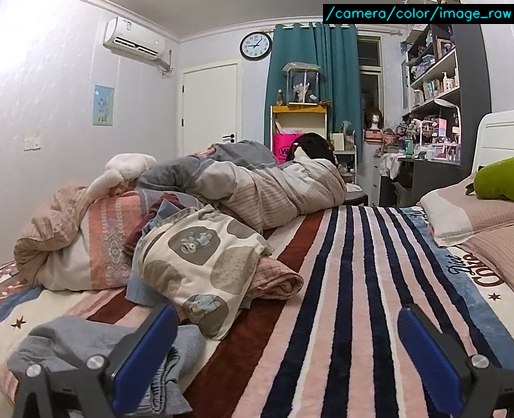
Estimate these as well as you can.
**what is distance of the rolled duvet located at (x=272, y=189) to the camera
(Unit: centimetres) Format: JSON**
{"estimate_cm": 94.2}

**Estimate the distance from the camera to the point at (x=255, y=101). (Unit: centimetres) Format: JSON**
{"estimate_cm": 312.0}

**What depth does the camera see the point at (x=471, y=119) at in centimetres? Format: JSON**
{"estimate_cm": 116.5}

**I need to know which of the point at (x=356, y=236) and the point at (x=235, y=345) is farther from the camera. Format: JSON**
{"estimate": "point at (x=356, y=236)"}

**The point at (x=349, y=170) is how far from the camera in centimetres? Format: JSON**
{"estimate_cm": 281.1}

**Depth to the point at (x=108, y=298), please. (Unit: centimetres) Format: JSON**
{"estimate_cm": 49.5}

